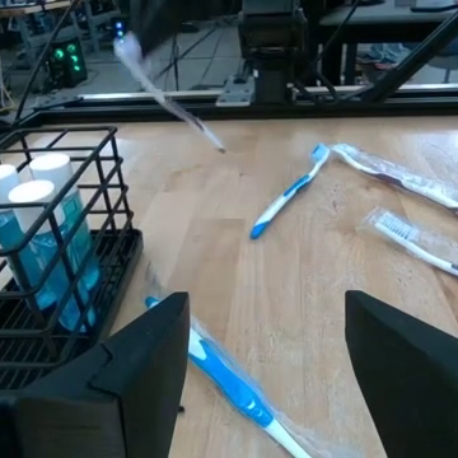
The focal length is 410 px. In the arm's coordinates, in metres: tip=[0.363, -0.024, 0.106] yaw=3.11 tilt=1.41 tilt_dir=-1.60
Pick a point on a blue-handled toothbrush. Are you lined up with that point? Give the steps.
Blue-handled toothbrush: at (229, 379)
Spot straight below the gripper: below the picture
Gap right in the picture ≈ -0.014 m
Gap up in the picture ≈ 0.063 m
Picture right, in the arm's axes = (cos(yaw), sin(yaw)) = (cos(3.11), sin(3.11)) = (-1.000, 0.032)
Picture up, in the arm's axes = (-sin(yaw), cos(yaw)) = (-0.032, -1.000)
Move = gap right × picture right + gap up × picture up = -0.014 × (-1.000, 0.032) + 0.063 × (-0.032, -1.000) = (0.012, -0.063) m
Goal = tip + move = (0.363, -0.024) + (0.012, -0.063) = (0.375, -0.087) m
Length of the move = √(0.012² + (-0.063)²) = 0.064 m
Lined up (within 0.02 m)? 0.064 ≥ 0.02, so no
